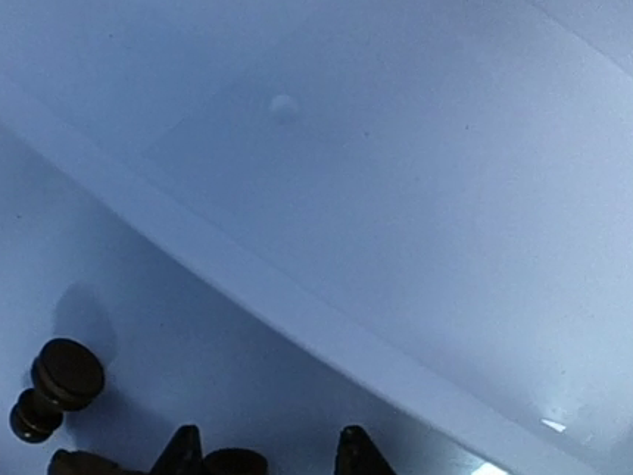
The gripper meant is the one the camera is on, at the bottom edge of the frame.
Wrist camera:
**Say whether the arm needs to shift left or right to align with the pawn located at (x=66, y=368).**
Left.

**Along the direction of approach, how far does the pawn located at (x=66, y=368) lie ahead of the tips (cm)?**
0.9 cm.

